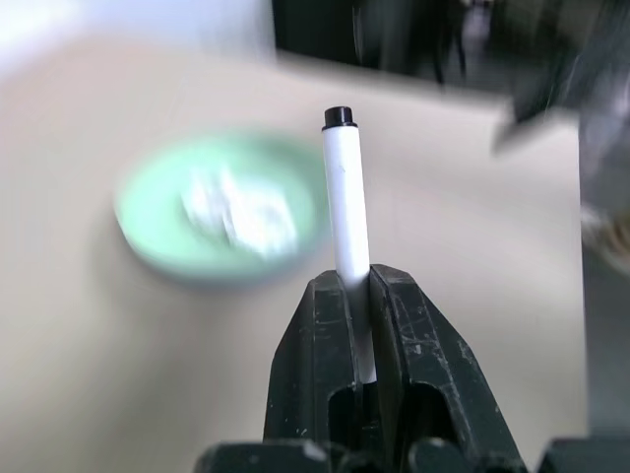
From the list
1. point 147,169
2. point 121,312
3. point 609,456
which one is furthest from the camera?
point 147,169

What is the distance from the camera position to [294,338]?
2.80 inches

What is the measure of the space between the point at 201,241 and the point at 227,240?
0.074ft

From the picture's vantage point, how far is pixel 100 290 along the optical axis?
12.37 inches

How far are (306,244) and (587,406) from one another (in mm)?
228

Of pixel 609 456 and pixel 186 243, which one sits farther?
pixel 186 243

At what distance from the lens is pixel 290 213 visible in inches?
13.90

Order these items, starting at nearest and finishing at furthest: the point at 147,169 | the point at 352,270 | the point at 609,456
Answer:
the point at 609,456 → the point at 352,270 → the point at 147,169

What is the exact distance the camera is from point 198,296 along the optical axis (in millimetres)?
310

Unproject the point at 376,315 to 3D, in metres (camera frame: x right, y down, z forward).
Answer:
(0.013, 0.016, 0.082)

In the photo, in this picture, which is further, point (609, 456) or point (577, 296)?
point (577, 296)

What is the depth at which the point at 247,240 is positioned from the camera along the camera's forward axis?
32.6 centimetres

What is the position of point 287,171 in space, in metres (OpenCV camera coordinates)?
(-0.027, -0.068, 0.393)

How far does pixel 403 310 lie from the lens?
0.073 m

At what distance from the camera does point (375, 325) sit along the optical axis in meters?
0.082

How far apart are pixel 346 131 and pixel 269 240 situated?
0.235 m

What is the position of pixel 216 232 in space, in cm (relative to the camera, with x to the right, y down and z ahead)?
(-8.6, -0.6, 33.9)

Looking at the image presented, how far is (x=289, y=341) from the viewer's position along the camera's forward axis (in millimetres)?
72

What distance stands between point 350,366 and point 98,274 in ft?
1.059

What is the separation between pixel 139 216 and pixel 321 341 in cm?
31.7

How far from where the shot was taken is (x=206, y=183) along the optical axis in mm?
371

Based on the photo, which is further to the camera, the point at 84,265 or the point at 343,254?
the point at 84,265
